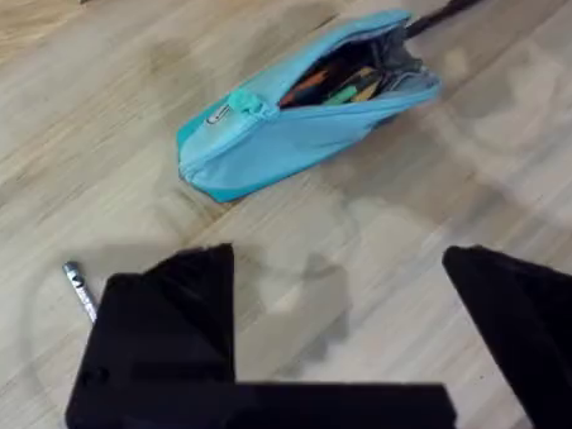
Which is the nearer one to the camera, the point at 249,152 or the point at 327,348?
the point at 249,152

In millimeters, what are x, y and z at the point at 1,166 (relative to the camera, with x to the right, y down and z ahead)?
(-243, -41, 372)

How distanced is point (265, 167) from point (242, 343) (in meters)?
0.15

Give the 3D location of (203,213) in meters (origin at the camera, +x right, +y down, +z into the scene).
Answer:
(-0.075, -0.001, 0.410)

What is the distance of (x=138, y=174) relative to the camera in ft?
1.31

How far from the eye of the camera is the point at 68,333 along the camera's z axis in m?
0.37

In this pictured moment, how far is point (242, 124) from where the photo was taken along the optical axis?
0.34m

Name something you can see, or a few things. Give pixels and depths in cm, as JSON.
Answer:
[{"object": "bag", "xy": [304, 110], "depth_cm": 34.5}]

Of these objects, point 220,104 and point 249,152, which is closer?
point 249,152

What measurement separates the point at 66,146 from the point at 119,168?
0.164ft

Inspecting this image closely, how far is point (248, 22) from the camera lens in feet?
1.47

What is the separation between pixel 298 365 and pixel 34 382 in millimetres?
222

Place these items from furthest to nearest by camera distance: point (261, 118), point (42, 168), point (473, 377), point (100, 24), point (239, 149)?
point (473, 377) → point (100, 24) → point (42, 168) → point (239, 149) → point (261, 118)

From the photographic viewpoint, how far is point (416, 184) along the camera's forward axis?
1.529 ft

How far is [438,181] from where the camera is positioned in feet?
1.55

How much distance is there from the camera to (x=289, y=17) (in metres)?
0.46

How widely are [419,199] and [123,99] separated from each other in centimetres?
29.5

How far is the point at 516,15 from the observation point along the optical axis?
52.4 centimetres
